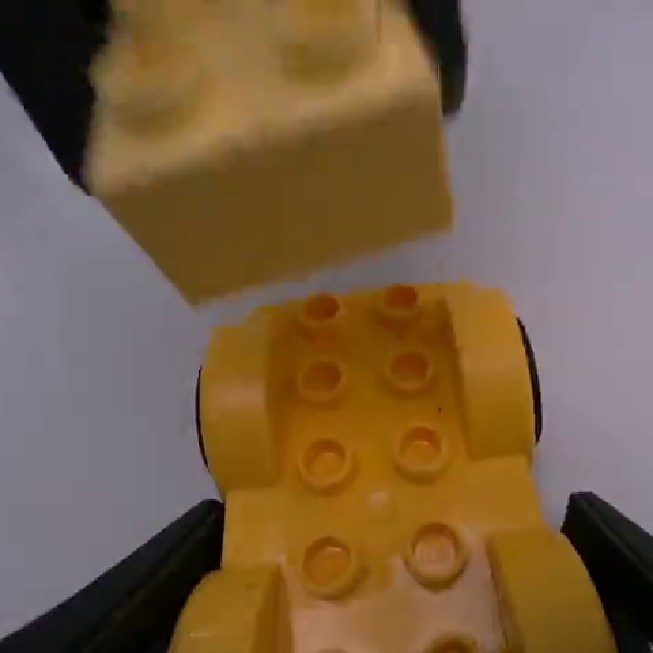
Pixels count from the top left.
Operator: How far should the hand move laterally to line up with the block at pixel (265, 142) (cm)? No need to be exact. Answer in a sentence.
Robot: It's 1 cm to the left.
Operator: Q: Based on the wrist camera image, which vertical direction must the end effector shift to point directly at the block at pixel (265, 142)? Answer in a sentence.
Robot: Shift up.
